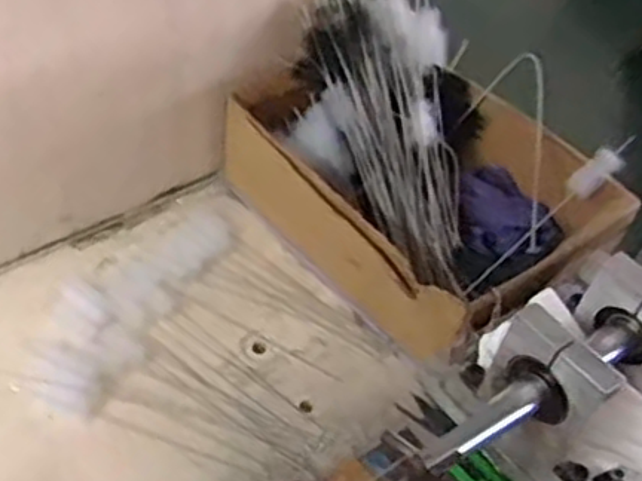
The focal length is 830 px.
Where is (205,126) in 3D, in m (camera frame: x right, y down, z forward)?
(-0.103, -0.099, 0.728)

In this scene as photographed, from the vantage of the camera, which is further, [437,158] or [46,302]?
[437,158]

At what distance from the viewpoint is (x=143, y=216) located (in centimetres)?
72.1

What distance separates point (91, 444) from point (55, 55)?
282 millimetres

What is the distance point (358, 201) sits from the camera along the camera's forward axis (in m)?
0.690

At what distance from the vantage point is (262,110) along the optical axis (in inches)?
29.29

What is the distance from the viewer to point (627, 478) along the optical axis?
1.666ft

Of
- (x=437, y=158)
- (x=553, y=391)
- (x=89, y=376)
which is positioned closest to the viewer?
(x=553, y=391)

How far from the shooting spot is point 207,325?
25.47 inches

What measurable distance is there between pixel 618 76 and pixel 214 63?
1908 millimetres

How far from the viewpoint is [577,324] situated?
1.675 feet

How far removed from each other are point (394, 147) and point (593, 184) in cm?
14.9

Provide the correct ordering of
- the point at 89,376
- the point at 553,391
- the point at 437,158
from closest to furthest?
the point at 553,391
the point at 89,376
the point at 437,158

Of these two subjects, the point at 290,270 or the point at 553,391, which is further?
the point at 290,270

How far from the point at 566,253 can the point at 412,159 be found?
145mm

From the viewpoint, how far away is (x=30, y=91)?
593mm

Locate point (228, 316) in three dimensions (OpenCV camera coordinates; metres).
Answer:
(-0.075, 0.061, 0.655)

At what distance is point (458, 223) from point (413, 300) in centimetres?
11.4

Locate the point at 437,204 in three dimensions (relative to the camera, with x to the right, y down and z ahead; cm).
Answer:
(8.9, -2.7, 68.5)

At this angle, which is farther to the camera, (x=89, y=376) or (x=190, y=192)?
(x=190, y=192)

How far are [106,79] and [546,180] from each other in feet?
1.158

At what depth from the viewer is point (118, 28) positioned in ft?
2.002

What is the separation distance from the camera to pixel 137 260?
0.675 m
